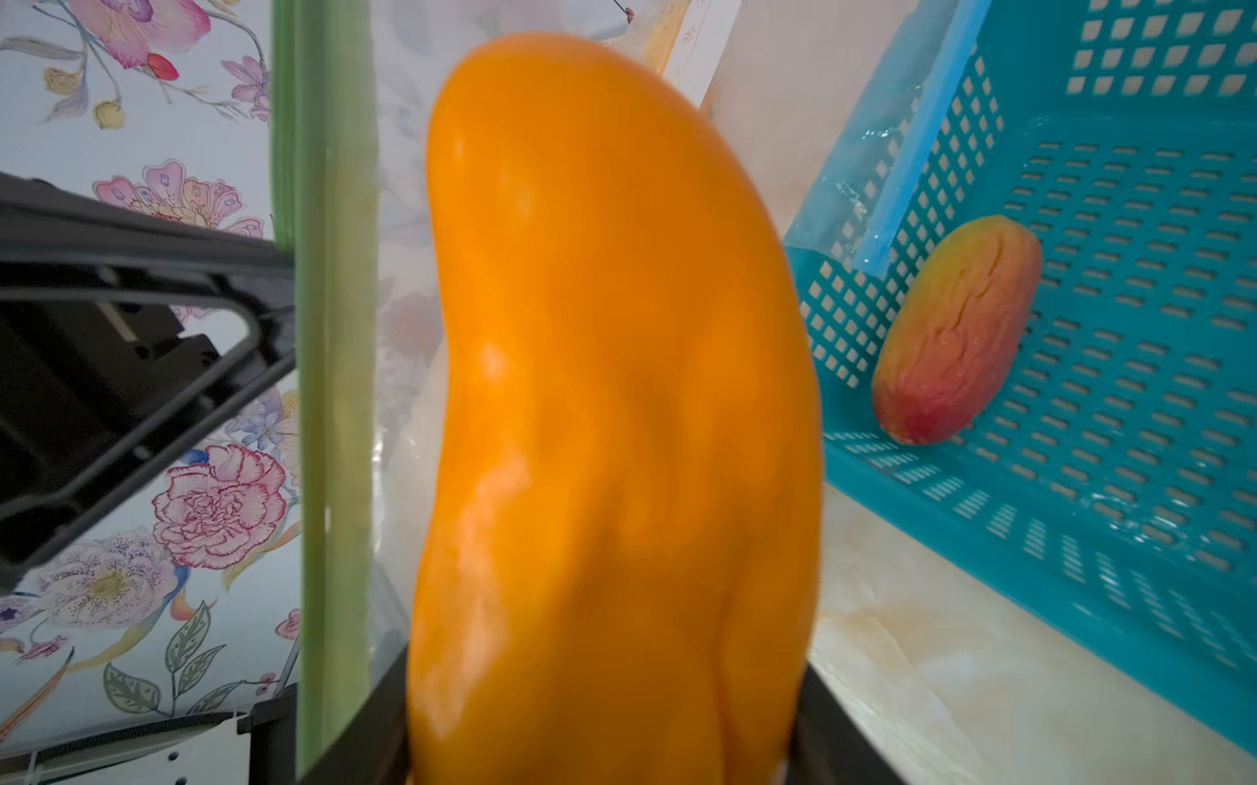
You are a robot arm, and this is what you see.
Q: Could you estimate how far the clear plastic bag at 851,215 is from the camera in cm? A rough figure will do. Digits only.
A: 20
